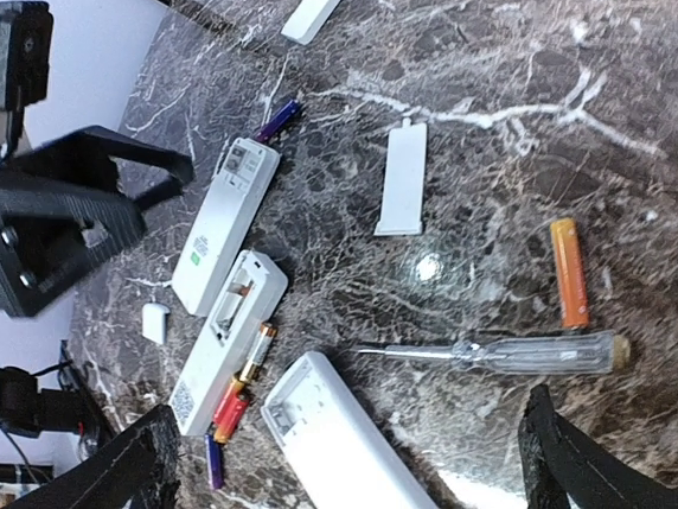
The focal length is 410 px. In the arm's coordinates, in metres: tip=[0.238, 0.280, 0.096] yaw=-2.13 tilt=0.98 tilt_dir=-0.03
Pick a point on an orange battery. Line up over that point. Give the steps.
Orange battery: pixel (575, 313)
Going straight down, the gripper lands at: (472, 400)
Gap right in the image ≈ 0.049 m
Gap up in the image ≈ 0.031 m
Image right, in the arm's axes = (cos(yaw), sin(yaw)) = (cos(-2.13), sin(-2.13)) = (-0.531, -0.848)
Image up, in the arm's axes = (-sin(yaw), cos(yaw)) = (0.848, -0.531)
Move = gap right × image right + gap up × image up = 0.049 × (-0.531, -0.848) + 0.031 × (0.848, -0.531) = (0.000, -0.058) m
New position = tip + move = (0.238, 0.280) + (0.000, -0.058) = (0.238, 0.222) m
Distance to move = √(0.000² + (-0.058)²) = 0.058 m
Lined up before the move (within 0.02 m)? 0.058 ≥ 0.02, so no
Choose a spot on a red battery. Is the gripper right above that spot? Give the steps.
Red battery: pixel (232, 414)
Going straight down, the gripper lands at: (472, 400)
Gap right in the image ≈ -0.161 m
Gap up in the image ≈ -0.017 m
Image right, in the arm's axes = (cos(yaw), sin(yaw)) = (cos(-2.13), sin(-2.13)) = (-0.531, -0.848)
Image up, in the arm's axes = (-sin(yaw), cos(yaw)) = (0.848, -0.531)
Move = gap right × image right + gap up × image up = -0.161 × (-0.531, -0.848) + (-0.017) × (0.848, -0.531) = (0.071, 0.146) m
New position = tip + move = (0.238, 0.280) + (0.071, 0.146) = (0.309, 0.426) m
Distance to move = √(0.071² + 0.146²) = 0.162 m
Lined up (within 0.02 m)? 0.162 ≥ 0.02, so no
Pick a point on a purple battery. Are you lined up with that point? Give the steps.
Purple battery: pixel (211, 449)
Going straight down, the gripper lands at: (472, 400)
Gap right in the image ≈ -0.190 m
Gap up in the image ≈ -0.047 m
Image right, in the arm's axes = (cos(yaw), sin(yaw)) = (cos(-2.13), sin(-2.13)) = (-0.531, -0.848)
Image up, in the arm's axes = (-sin(yaw), cos(yaw)) = (0.848, -0.531)
Move = gap right × image right + gap up × image up = -0.190 × (-0.531, -0.848) + (-0.047) × (0.848, -0.531) = (0.061, 0.186) m
New position = tip + move = (0.238, 0.280) + (0.061, 0.186) = (0.299, 0.466) m
Distance to move = √(0.061² + 0.186²) = 0.196 m
Lined up (within 0.02 m)? 0.196 ≥ 0.02, so no
